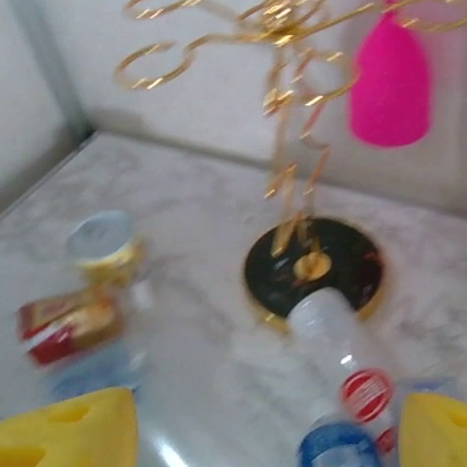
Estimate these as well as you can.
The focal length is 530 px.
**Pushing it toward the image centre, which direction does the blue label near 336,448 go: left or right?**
left

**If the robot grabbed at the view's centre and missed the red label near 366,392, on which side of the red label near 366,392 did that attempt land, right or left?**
left

